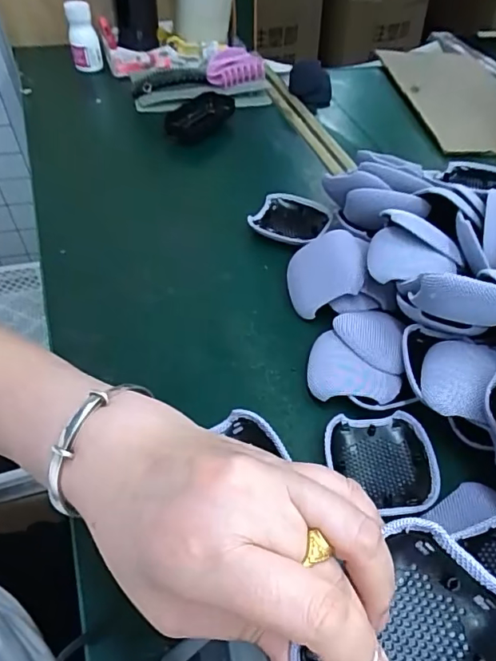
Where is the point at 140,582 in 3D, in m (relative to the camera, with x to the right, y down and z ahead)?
(-0.039, 0.095, 0.185)

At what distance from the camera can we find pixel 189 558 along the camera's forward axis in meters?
0.158

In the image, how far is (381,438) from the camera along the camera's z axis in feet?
1.213

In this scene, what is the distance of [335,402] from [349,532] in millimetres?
228

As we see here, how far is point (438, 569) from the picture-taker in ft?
0.637

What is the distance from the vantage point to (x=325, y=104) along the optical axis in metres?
0.812

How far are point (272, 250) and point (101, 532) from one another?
376mm

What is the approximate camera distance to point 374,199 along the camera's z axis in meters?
0.488

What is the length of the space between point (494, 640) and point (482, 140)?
78.1 cm

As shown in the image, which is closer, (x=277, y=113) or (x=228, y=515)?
(x=228, y=515)

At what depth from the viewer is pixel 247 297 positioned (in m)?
0.487

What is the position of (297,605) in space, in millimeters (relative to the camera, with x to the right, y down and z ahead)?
(15, 84, 144)

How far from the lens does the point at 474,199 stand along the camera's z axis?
1.507 feet

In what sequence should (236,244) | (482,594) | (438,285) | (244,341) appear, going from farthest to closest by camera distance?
(236,244) → (244,341) → (438,285) → (482,594)

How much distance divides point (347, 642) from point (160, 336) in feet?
1.249

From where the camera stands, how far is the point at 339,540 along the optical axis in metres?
0.167

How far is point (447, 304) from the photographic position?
36.8cm

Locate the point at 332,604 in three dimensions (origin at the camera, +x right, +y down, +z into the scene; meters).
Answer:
(0.026, 0.084, 0.144)

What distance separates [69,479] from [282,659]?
0.380 ft

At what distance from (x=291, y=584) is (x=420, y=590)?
8.0 centimetres

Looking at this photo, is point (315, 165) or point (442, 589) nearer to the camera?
point (442, 589)

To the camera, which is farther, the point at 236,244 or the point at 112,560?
the point at 236,244

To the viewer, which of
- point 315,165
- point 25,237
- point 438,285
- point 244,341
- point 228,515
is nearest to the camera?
point 228,515
